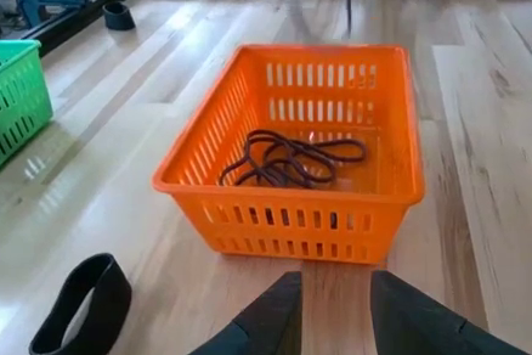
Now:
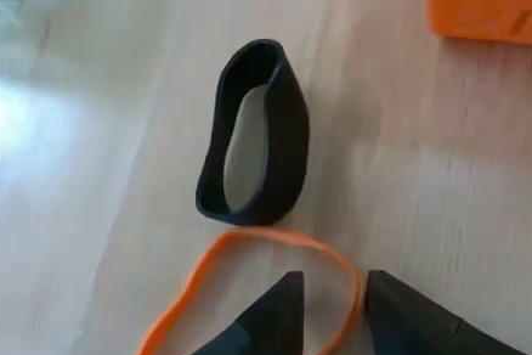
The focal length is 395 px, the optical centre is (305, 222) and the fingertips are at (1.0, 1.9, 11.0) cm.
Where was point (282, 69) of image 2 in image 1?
[112, 266]
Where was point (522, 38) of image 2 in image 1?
[262, 253]
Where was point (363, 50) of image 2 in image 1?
[174, 261]
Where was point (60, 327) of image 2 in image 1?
out of view
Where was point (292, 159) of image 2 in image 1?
[109, 312]
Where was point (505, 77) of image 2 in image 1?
[253, 274]
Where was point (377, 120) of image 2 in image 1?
[173, 300]
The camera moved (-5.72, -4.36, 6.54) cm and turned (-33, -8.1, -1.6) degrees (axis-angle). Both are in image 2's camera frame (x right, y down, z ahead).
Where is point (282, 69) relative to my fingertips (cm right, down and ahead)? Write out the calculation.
Same point in image 1: (112, 266)
Lens distortion: small
Corrected for the turn = (112, 266) rotated by (33, 8.1, 1.6) degrees = (163, 23)
Parallax in x = 163 - 282 = -119 px
Pixels from centre = 163 - 305 = -142 px
Depth = (focal length * move right - pixels from centre * move ahead) / parallax = (395 * (-5.72) - (-142) * 6.54) / (-119) = (-2259.4 - (-928.68)) / (-119) = -1330.72 / (-119) = 11.2 cm
Right of the camera = (x - centre x) * depth / focal length = (282 - 305) * 11.2 / 395 = -0.7 cm
Down from the camera = (y - centre y) * depth / focal length = (69 - 222) * 11.2 / 395 = -4.3 cm
From the fingertips = (right, down, depth) - fingertips = (-0.7, -4.3, 11.2) - (1.0, 1.9, 11.0) = (-1.7, -6.2, 0.2) cm
Is that point where the fingertips would close? no
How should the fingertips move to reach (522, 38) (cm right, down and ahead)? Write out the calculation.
Same point in image 1: (262, 253)
Lens distortion: small
Corrected for the turn = (262, 253) rotated by (33, 8.1, 1.6) degrees = (320, 7)
Parallax in x = 320 - 522 = -202 px
Pixels from centre = 320 - 305 = 15 px
Depth = (focal length * move right - pixels from centre * move ahead) / parallax = (395 * (-5.72) - 15 * 6.54) / (-202) = (-2259.4 - 98.1) / (-202) = -2357.5 / (-202) = 11.7 cm
Right of the camera = (x - centre x) * depth / focal length = (522 - 305) * 11.7 / 395 = 6.4 cm
Down from the camera = (y - centre y) * depth / focal length = (38 - 222) * 11.7 / 395 = -5.5 cm
From the fingertips = (right, down, depth) - fingertips = (6.4, -5.5, 11.7) - (1.0, 1.9, 11.0) = (5.4, -7.4, 0.7) cm
Is that point where the fingertips would close? no
